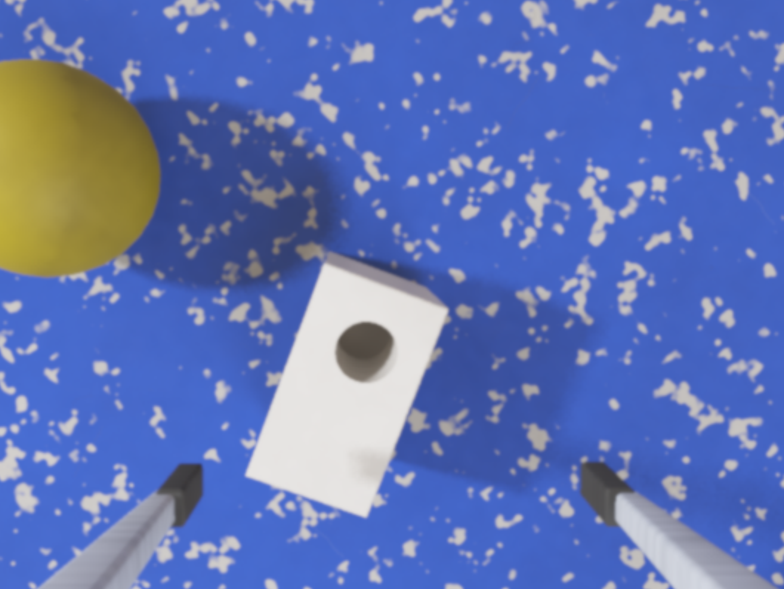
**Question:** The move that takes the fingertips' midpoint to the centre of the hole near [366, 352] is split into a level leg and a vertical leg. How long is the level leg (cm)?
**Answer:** ~2.4 cm.

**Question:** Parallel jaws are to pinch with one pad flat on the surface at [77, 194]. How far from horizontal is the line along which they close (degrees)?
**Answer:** ~53°.

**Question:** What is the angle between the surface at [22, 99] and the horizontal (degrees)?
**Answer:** ~36°.

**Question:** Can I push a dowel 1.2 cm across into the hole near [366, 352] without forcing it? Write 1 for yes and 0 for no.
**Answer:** 1

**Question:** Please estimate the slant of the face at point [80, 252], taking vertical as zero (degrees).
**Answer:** ~28°.

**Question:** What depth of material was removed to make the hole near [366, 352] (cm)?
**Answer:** ~3.0 cm.

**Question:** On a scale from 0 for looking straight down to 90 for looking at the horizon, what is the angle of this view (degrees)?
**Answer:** ~9°.

